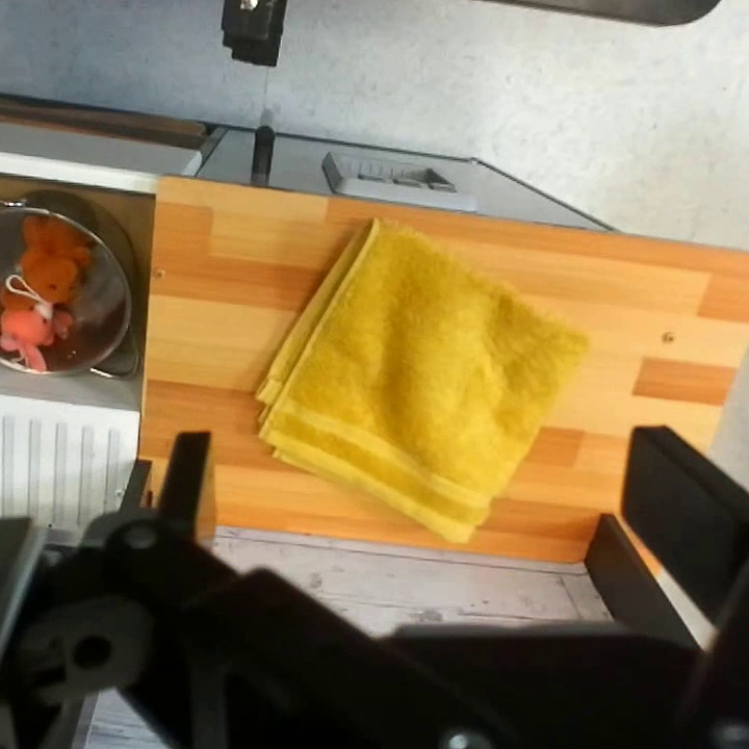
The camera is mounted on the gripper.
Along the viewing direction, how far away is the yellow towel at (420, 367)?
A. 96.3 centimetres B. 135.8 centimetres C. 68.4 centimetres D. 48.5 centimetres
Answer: D
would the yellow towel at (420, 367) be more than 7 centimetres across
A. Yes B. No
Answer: A
